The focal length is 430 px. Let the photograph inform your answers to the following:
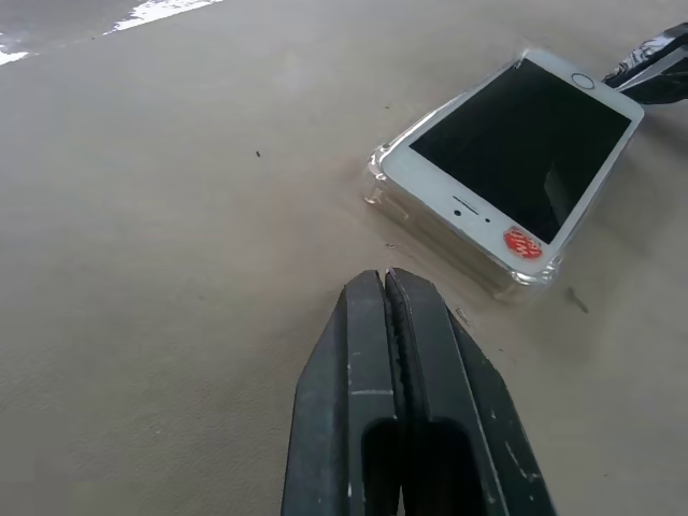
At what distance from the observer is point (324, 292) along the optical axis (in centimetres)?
10.6

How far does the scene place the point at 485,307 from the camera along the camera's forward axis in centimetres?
11.6

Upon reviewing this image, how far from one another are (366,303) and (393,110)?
9.6 centimetres

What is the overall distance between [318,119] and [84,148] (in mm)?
68

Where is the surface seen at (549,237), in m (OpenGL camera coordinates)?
(0.058, 0.007, -0.119)

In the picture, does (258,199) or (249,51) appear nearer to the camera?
(258,199)

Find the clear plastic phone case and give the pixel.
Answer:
[392,185]

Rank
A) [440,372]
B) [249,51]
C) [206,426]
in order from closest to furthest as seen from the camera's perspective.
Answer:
[440,372]
[206,426]
[249,51]

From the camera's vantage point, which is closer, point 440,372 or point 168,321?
point 440,372

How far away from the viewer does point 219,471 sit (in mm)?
79

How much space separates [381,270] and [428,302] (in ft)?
0.133

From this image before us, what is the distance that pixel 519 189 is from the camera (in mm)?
129

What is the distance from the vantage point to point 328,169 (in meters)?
0.128

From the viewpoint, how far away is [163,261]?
0.325 feet

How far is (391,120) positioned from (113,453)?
12.4cm

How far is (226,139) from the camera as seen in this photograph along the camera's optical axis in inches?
4.80

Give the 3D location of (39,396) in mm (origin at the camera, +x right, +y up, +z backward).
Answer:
(-58, -26, -80)

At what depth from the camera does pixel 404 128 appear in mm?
146
